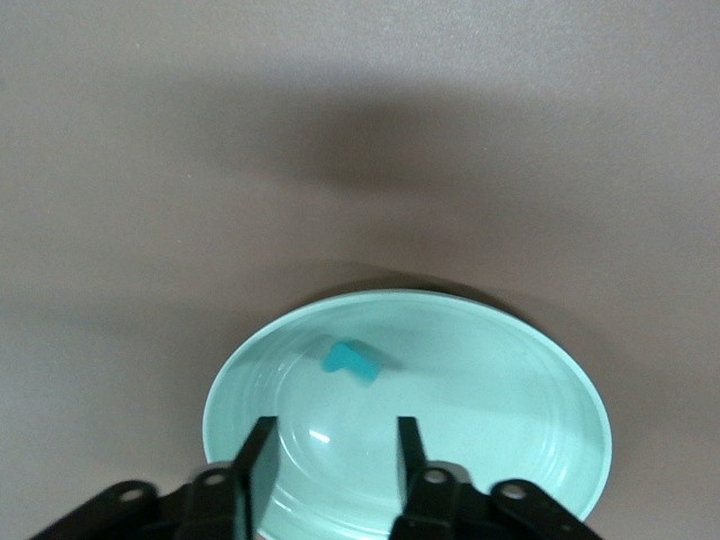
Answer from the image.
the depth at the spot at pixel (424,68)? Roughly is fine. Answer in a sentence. From where the picture was taken, the spot at pixel (424,68) is about 16 centimeters away.
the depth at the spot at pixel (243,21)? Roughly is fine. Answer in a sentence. From where the picture was taken, the spot at pixel (243,21) is about 16 centimeters away.
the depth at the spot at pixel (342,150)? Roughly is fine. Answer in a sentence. From where the picture was taken, the spot at pixel (342,150) is about 17 centimeters away.
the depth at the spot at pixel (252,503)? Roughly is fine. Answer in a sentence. From where the picture was taken, the spot at pixel (252,503) is about 12 centimeters away.
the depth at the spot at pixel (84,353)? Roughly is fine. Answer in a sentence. From where the picture was taken, the spot at pixel (84,353) is about 23 centimeters away.
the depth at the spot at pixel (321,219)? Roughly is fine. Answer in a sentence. From where the picture was taken, the spot at pixel (321,219) is about 19 centimeters away.
